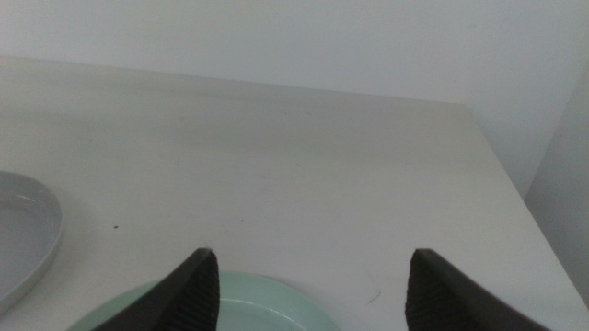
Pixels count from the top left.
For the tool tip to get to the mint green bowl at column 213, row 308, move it 0.028 meters left, 0.002 meters down and 0.012 meters back.
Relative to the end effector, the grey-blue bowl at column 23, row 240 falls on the left.
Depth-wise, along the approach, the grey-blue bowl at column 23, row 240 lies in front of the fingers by 0.183 meters.
